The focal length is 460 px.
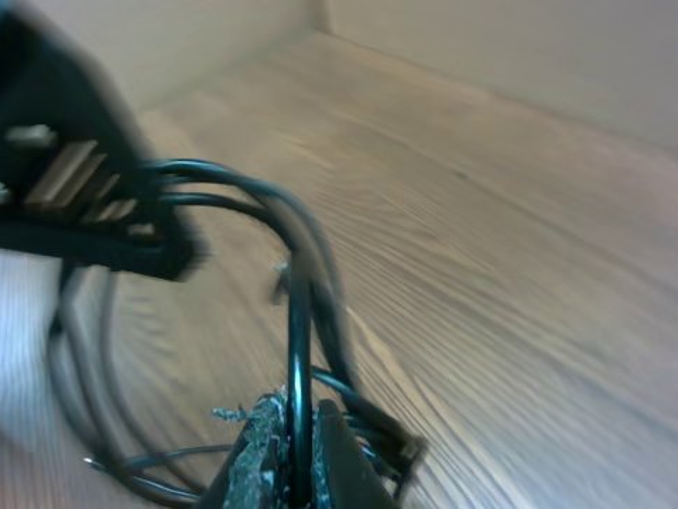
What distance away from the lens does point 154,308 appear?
485mm

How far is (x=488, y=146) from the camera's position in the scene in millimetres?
567

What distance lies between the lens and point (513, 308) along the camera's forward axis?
0.401m

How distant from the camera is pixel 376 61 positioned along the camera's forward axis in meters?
0.802

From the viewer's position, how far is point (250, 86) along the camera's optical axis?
0.839 metres

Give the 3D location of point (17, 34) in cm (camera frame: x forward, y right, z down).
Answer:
(10.4, -7.7, -5.3)

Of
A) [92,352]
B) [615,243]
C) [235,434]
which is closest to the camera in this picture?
[235,434]

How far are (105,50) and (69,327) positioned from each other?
54.0 centimetres

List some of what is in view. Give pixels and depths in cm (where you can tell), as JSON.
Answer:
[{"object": "single thin strand", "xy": [297, 303]}, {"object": "plain wall", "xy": [568, 71], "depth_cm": 55.0}]

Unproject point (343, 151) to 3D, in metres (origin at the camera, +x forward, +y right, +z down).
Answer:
(0.625, 0.006, -0.139)

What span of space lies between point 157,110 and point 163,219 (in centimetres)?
81.6

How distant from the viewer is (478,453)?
324 millimetres

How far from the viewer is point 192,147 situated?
28.42 inches

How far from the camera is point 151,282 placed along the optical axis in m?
0.516

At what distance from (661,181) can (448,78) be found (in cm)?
34.3

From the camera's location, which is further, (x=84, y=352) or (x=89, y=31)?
(x=89, y=31)

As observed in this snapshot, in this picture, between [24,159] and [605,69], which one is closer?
[24,159]

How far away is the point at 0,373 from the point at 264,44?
0.769 meters
